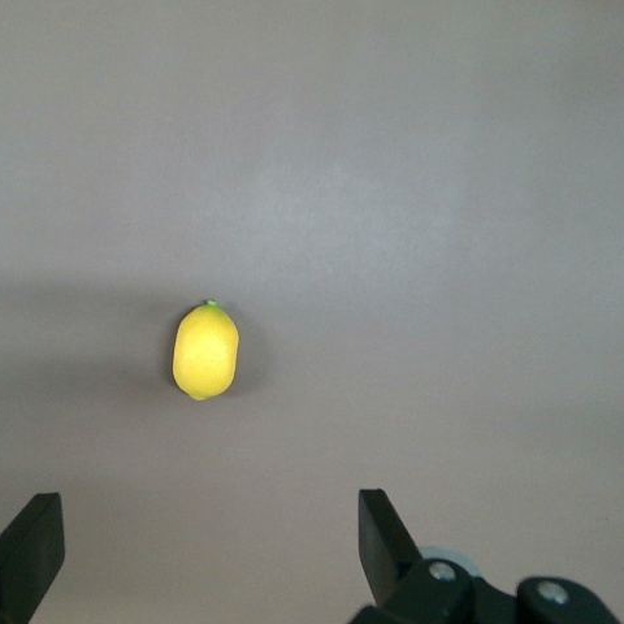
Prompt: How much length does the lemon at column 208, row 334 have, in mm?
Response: approx. 95 millimeters

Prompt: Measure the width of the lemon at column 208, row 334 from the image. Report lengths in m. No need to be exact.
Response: approx. 0.06 meters

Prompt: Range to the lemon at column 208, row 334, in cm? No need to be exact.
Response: approx. 44 centimeters

